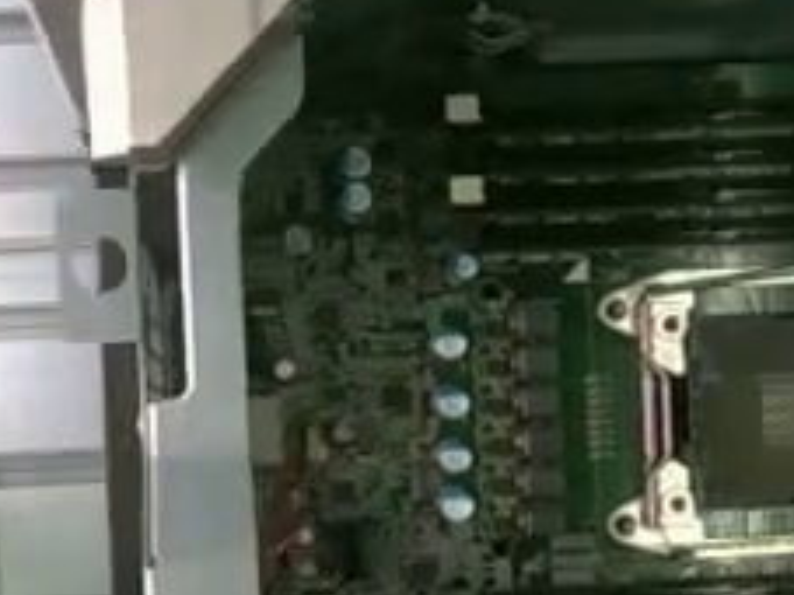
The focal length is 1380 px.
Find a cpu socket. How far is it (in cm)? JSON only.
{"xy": [792, 383], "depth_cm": 35.9}
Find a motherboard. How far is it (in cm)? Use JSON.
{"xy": [785, 505], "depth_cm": 36.1}
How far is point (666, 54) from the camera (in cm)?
35.2
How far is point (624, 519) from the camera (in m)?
0.359
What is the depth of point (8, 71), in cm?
37.2
